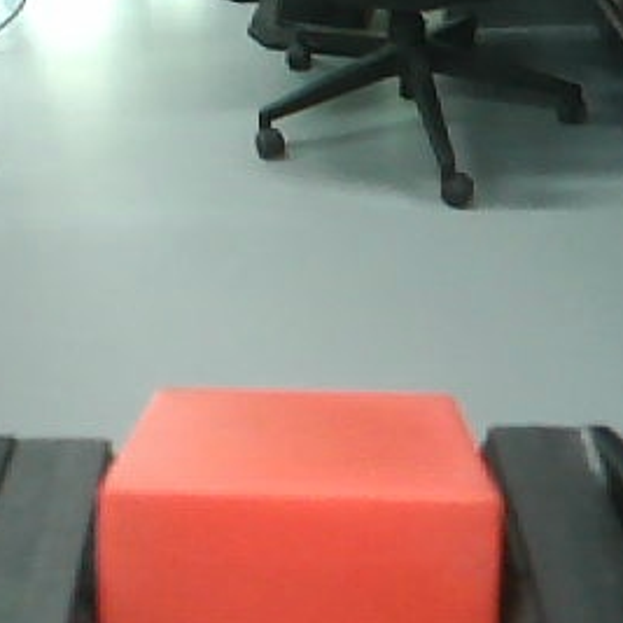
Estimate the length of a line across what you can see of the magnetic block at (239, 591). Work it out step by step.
Real span ≈ 3.2 cm
Edges: (99, 591), (498, 591)
Span in pixels = 498 − 99 = 399 px
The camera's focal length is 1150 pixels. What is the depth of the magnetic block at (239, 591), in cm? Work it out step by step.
Distance from the camera = focal length × real span ÷ span in pixels = 1150 × 3.2 ÷ 399 = 9.2 cm
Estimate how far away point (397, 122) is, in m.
2.286
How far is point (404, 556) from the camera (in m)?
0.091
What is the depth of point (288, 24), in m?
2.583
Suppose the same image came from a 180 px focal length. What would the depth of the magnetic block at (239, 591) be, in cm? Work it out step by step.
Distance from the camera = focal length × real span ÷ span in pixels = 180 × 3.2 ÷ 399 = 1.4 cm
